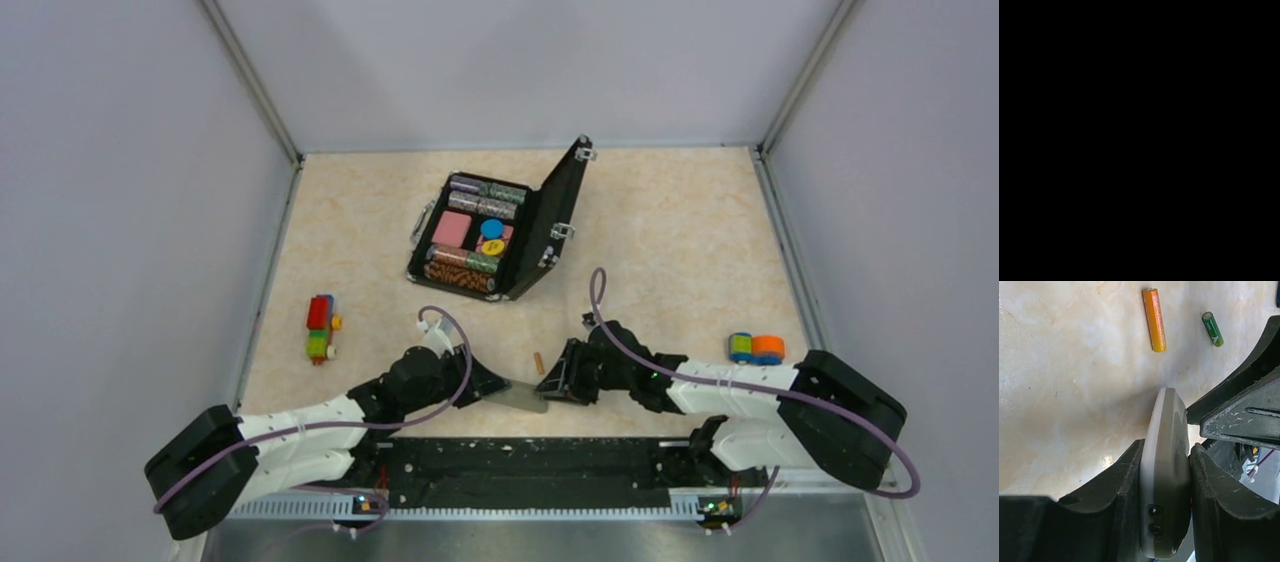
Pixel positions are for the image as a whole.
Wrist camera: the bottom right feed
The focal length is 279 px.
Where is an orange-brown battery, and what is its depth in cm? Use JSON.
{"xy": [1154, 320], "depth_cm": 19.3}
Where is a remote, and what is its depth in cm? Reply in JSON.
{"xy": [1167, 421], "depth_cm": 14.9}
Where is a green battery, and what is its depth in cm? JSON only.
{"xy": [1212, 329], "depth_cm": 27.4}
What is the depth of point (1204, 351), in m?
0.281
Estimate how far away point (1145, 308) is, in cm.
19.2
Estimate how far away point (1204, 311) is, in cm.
26.8
